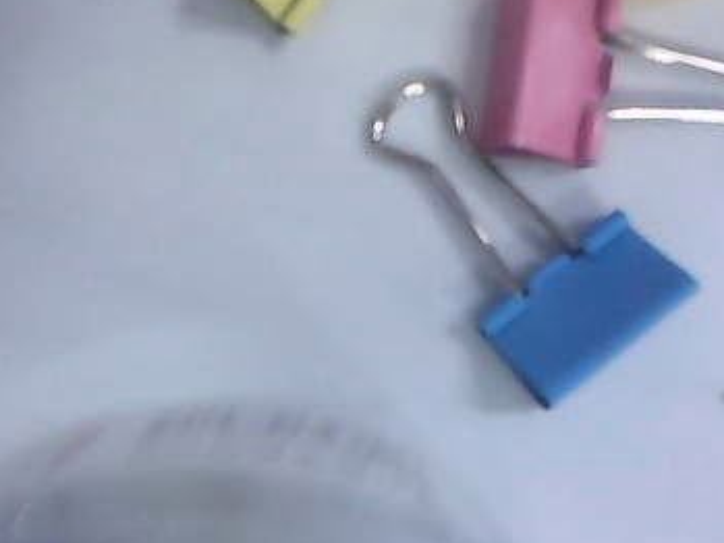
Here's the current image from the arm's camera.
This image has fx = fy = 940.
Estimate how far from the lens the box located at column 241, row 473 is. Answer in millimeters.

134

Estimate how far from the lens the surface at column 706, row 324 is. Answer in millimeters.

140

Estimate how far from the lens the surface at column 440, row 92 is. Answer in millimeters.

136

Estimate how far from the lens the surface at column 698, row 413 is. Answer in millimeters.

140

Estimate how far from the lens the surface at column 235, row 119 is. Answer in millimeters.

135

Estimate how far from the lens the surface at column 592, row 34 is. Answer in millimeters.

132

